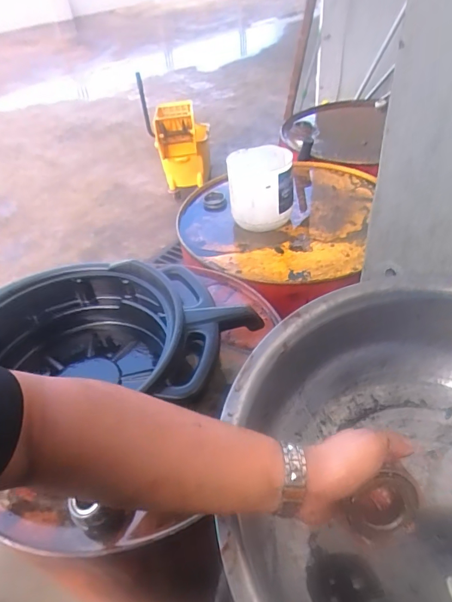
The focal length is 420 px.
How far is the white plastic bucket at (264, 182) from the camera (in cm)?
100.1
